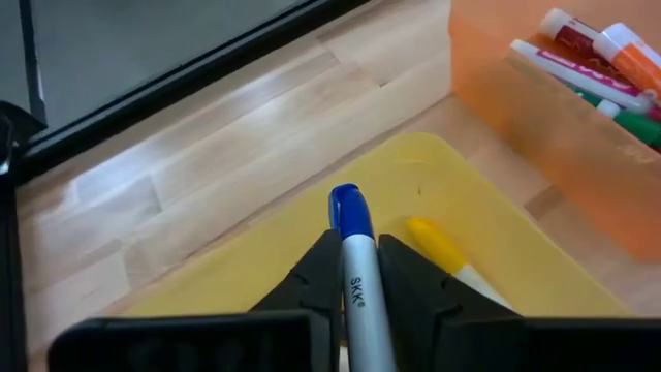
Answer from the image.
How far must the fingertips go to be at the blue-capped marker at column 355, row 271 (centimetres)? 2
